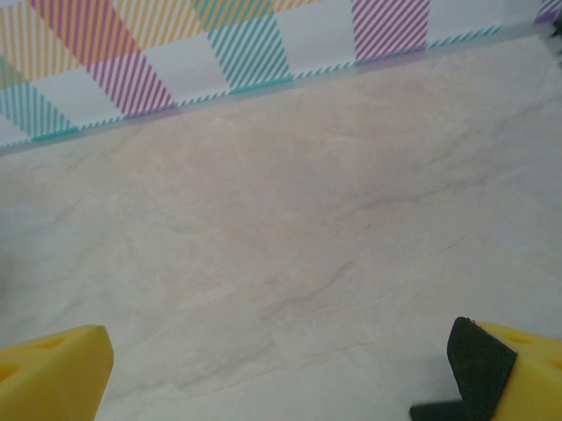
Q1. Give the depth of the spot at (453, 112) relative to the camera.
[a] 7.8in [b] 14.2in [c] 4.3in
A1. [b]

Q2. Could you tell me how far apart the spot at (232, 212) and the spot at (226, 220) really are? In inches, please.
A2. 0.4in.

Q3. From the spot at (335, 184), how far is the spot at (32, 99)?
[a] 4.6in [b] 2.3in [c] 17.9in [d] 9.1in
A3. [c]

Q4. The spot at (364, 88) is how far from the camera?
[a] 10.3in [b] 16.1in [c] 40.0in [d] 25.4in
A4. [b]

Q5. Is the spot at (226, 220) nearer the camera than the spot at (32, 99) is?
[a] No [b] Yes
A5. [b]

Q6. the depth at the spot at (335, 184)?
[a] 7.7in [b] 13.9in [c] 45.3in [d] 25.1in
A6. [b]

